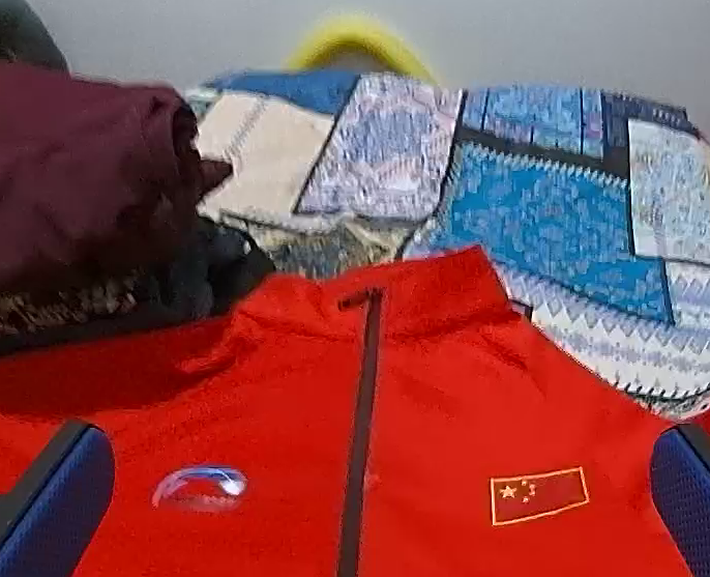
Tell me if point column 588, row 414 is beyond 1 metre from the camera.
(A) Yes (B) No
B

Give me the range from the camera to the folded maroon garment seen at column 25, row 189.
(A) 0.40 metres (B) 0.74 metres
A

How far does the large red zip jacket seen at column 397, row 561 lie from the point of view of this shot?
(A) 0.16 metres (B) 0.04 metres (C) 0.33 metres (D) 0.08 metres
C

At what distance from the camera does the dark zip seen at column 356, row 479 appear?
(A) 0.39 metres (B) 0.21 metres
A

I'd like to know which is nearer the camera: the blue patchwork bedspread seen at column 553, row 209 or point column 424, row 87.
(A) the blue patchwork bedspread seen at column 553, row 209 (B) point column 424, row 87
A

